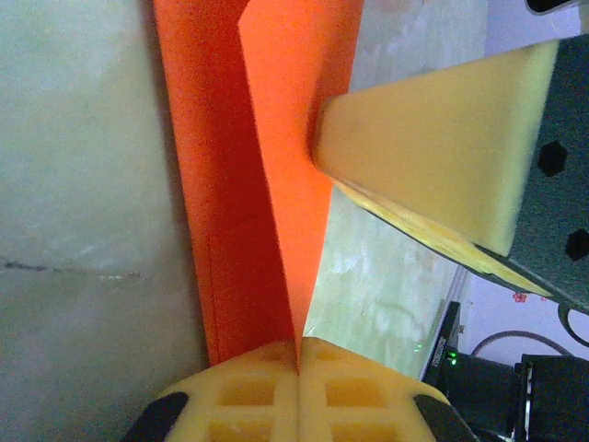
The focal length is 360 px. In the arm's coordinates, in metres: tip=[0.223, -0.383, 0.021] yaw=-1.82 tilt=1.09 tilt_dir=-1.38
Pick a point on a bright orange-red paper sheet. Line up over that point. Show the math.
Bright orange-red paper sheet: pixel (248, 203)
Spot straight below the gripper: (269, 326)
Error right in the image ≈ -0.022 m
Error up in the image ≈ 0.036 m
Image right, in the arm's axes = (cos(yaw), sin(yaw)) = (cos(-1.82), sin(-1.82)) = (-0.247, -0.969)
Image up, in the arm's axes = (-sin(yaw), cos(yaw)) = (0.969, -0.247)
Move = error right · image right + error up · image up = -0.022 · (-0.247, -0.969) + 0.036 · (0.969, -0.247) = (0.040, 0.012) m
Goal = tip + move = (0.223, -0.383) + (0.040, 0.012) = (0.263, -0.371) m
Distance to move = √(0.040² + 0.012²) = 0.042 m
Lined up to begin with (within 0.02 m)? 0.042 ≥ 0.02, so no
